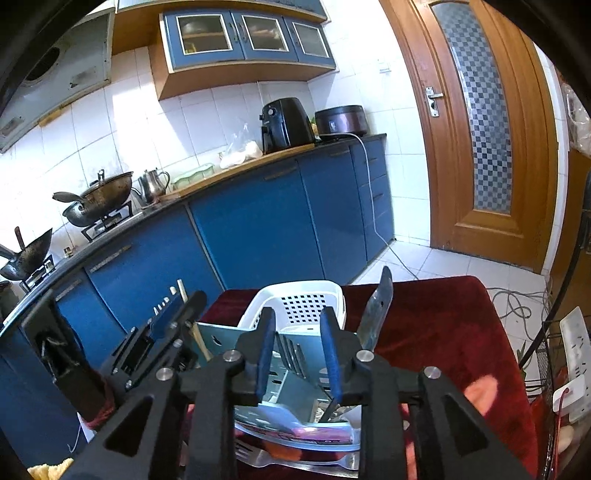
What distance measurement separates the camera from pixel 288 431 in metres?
0.153

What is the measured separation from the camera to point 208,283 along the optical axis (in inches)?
28.13

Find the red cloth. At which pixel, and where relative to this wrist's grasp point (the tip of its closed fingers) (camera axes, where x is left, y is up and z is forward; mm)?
(436, 325), offset (-208, -66, 151)

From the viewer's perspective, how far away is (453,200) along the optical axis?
108.7cm

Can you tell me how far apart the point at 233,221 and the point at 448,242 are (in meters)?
1.310

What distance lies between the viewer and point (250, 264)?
0.813 metres

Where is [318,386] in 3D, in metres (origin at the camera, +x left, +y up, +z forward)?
(-0.024, -0.136, 0.210)

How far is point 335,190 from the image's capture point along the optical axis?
3.406 feet

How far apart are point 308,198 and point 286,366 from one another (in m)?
0.814

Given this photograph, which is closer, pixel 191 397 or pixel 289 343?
pixel 191 397

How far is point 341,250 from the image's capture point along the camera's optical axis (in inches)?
45.76

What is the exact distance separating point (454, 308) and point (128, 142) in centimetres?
132.5

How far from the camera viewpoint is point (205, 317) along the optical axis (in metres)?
0.454

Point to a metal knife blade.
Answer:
[377,314]

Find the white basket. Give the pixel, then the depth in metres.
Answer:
(307,299), 0.331 metres

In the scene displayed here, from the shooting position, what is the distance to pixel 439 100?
0.825 meters

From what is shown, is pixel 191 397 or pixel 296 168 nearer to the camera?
pixel 191 397

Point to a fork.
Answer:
(266, 460)

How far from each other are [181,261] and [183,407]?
0.656 meters

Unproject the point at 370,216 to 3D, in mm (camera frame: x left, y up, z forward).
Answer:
(-441, 240, 1285)

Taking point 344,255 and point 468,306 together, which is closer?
point 468,306
